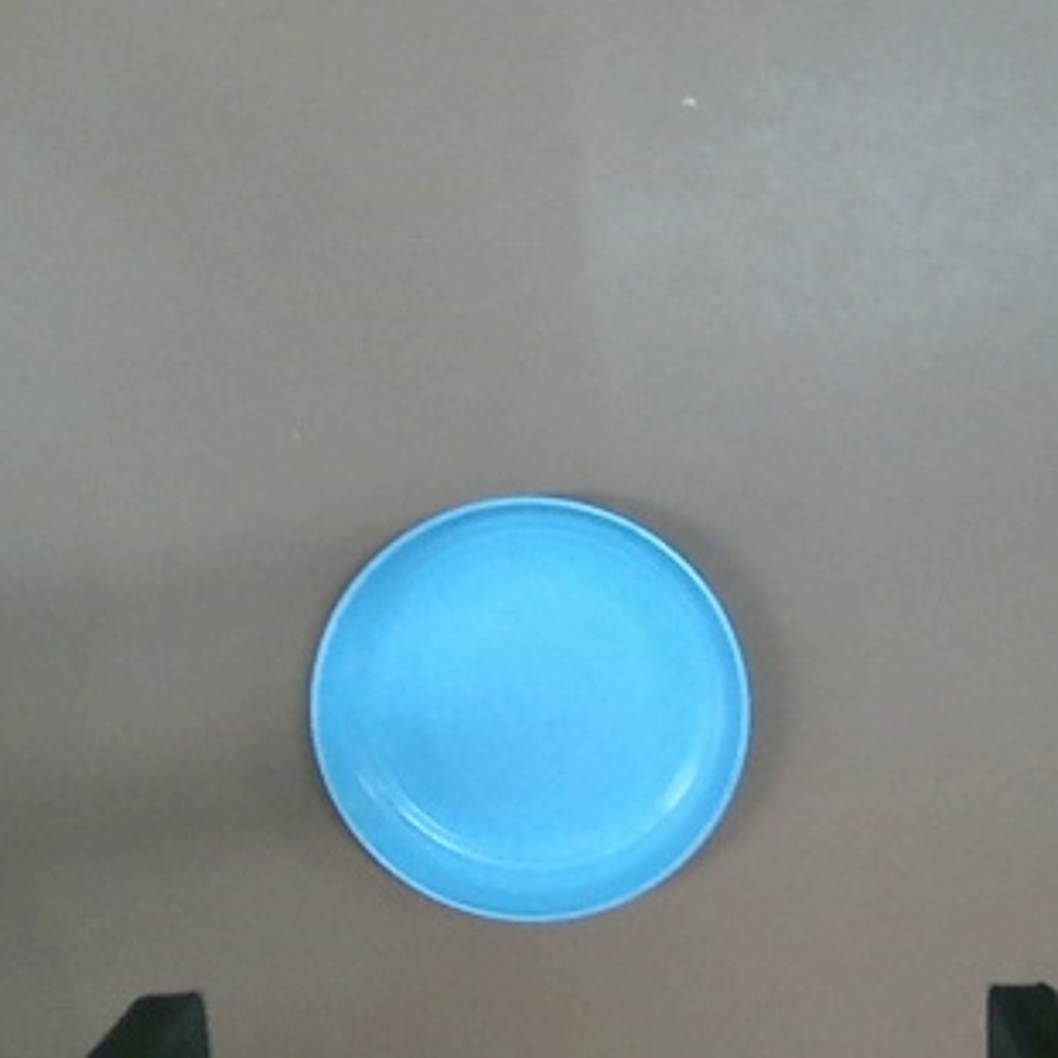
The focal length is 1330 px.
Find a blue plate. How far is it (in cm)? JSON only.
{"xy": [530, 677], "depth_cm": 61.4}
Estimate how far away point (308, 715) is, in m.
0.62
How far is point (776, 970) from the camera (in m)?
0.65
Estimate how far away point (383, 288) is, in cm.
59.6
